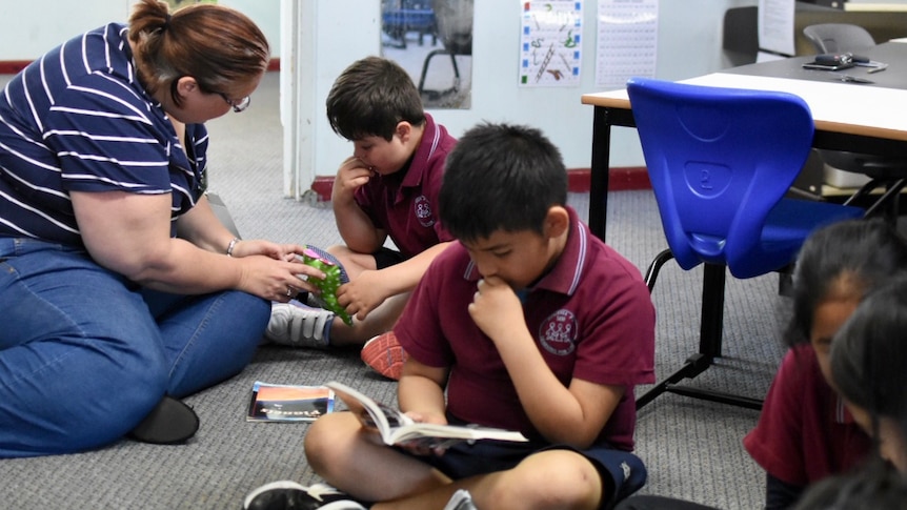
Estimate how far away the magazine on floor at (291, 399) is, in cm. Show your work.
Edge pixels: (250, 401), (334, 406)
Real span ≈ 16.2 cm
Apparent span = √((334 − 250)² + (406 − 401)²) = 84 px
Focal length ≈ 1090 px
Distance from the camera = focal length × real span / apparent span = 1090 × 16.2 / 84 = 210.2 cm
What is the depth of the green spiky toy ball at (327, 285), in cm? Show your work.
Edge pixels: (306, 246), (352, 324)
Real span ≈ 18.3 cm
Apparent span = √((352 − 306)² + (324 − 246)²) = 91 px
Distance from the camera = focal length × real span / apparent span = 1090 × 18.3 / 91 = 219.2 cm
